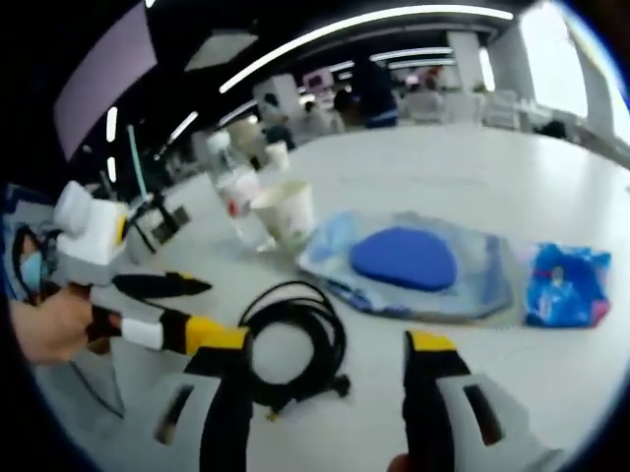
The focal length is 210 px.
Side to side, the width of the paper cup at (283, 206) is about 6.2 cm.
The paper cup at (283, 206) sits 21.2 cm from the camera.
